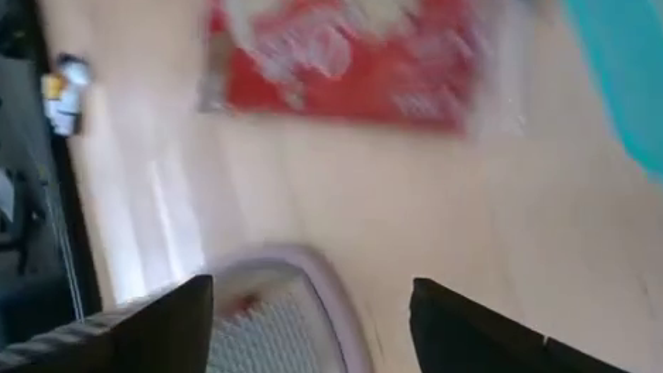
Q: State whether the red food packet appears to the right or left of the fingertips in the image.
A: Right.
Q: which is closer to the gripper fingertips, the teal lid or the pink-rimmed grater?
A: The pink-rimmed grater.
Q: The red food packet is fixed. To meet it, should the teal lid go farther from the camera or closer to the camera? Reply with one of those two words.
A: Farther.
